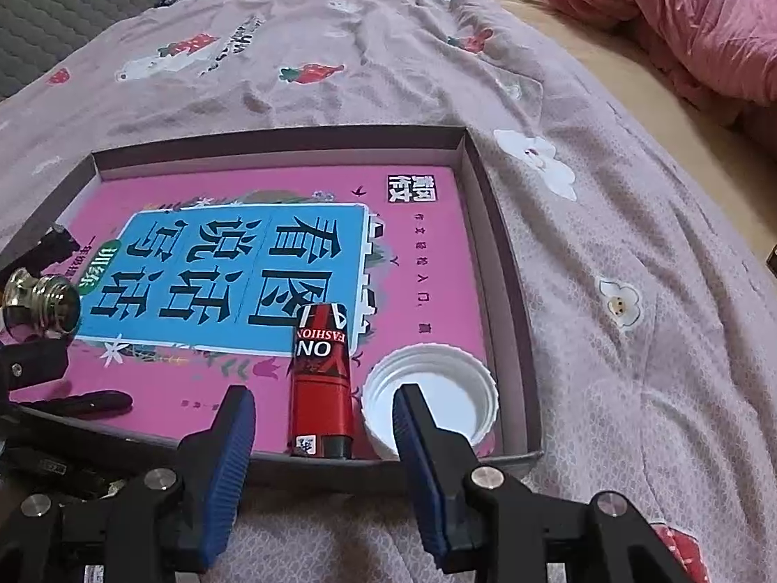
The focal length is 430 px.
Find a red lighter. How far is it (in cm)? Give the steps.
Location: (321, 404)
Edge pixels: (292, 379), (349, 381)
Size in the image = √((349 − 292)² + (381 − 379)²) = 57 px
Physical size ≈ 2.3 cm
Depth = focal length × physical size / size in the image = 430 × 2.3 / 57 = 17.4 cm
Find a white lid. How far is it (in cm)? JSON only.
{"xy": [457, 385], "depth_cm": 15.5}
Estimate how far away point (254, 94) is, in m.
0.401
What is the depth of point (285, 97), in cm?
39.7
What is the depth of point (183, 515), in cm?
6.9
